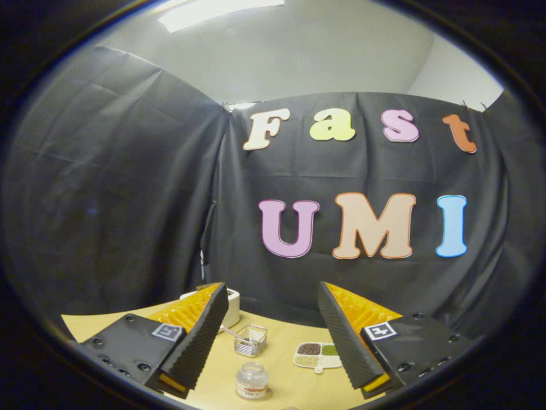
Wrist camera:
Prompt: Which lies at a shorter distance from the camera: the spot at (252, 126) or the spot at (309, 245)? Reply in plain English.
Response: Comparing how far the spot at (252, 126) and the spot at (309, 245) are from the camera, the nearer is the spot at (309, 245).

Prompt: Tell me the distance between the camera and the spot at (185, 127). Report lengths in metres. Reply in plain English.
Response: The distance from the camera to the spot at (185, 127) is 0.995 m.

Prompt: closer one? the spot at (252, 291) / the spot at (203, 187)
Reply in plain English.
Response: Looking at the spot at (252, 291) and the spot at (203, 187), the camera sits closer to the spot at (252, 291).

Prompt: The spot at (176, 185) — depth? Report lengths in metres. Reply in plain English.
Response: The depth of the spot at (176, 185) is 0.993 m.

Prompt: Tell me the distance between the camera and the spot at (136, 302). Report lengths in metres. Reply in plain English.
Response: The spot at (136, 302) lies at roughly 0.688 m from the camera.

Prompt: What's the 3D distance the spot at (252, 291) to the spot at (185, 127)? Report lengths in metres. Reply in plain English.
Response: distance from the spot at (252, 291) to the spot at (185, 127) is roughly 1.208 m

